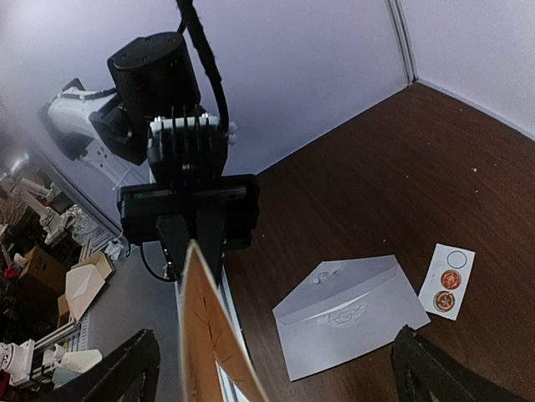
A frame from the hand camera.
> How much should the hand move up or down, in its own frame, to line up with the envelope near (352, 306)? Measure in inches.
down 8.7 inches
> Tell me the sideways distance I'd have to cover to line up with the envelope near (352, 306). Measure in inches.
right 4.7 inches
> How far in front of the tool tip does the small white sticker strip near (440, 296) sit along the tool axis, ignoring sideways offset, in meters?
approx. 0.197 meters
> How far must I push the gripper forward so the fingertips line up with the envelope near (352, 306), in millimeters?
approx. 237 millimeters
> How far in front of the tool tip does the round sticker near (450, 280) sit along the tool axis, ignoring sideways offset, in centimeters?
approx. 21.3 centimeters
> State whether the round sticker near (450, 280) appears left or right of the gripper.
right
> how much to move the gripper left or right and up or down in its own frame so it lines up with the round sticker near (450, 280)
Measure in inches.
right 10.3 inches, then down 6.5 inches
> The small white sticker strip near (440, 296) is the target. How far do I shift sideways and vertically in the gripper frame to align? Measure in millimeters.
right 243 millimeters, then down 180 millimeters
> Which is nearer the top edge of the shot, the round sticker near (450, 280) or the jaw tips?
the round sticker near (450, 280)
